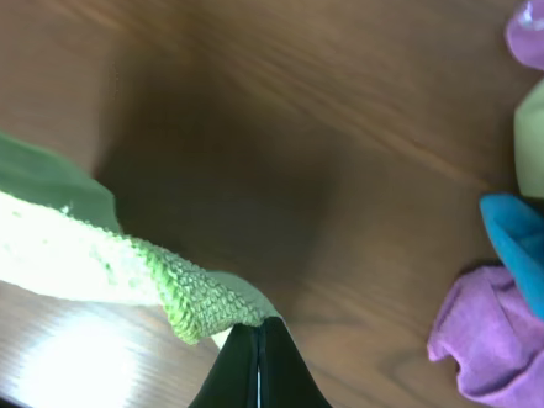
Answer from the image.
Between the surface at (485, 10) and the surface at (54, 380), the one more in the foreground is the surface at (54, 380).
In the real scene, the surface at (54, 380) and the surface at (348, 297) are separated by 302 mm, point to point.
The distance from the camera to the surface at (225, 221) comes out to 419 mm.
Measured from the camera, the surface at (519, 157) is 453 mm away.
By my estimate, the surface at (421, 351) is 422 mm from the camera.
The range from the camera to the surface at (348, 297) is 421 mm.
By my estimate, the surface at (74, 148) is 412 mm from the camera.
